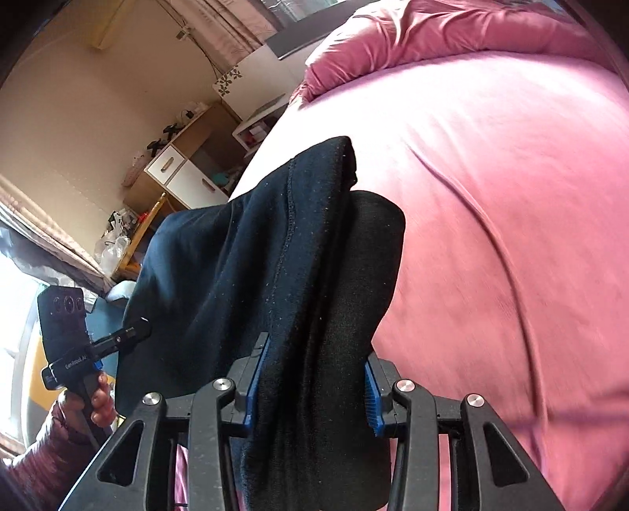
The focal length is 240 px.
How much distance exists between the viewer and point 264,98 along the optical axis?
1.392m

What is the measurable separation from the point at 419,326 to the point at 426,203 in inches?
5.39

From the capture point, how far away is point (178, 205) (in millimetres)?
1230

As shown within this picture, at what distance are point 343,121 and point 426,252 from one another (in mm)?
415

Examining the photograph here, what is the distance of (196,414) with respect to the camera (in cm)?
5.9

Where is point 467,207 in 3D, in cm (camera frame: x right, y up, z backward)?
(15.8, 6.8, -20.4)

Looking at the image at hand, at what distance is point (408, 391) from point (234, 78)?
6.325 ft

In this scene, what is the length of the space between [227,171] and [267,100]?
0.692 meters

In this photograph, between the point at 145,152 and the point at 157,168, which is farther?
the point at 145,152

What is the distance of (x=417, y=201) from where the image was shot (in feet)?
0.800

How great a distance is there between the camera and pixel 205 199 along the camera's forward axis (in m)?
1.405

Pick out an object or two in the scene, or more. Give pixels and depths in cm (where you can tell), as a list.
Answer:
- pants (243,255)
- chair (137,236): 96.1 cm

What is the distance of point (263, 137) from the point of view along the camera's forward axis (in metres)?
1.469

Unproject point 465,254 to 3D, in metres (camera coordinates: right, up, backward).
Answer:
(0.134, 0.018, -0.182)

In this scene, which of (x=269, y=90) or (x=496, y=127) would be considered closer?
(x=496, y=127)

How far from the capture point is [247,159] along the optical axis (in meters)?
1.506

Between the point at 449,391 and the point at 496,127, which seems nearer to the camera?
the point at 449,391

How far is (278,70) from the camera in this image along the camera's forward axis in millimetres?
1174
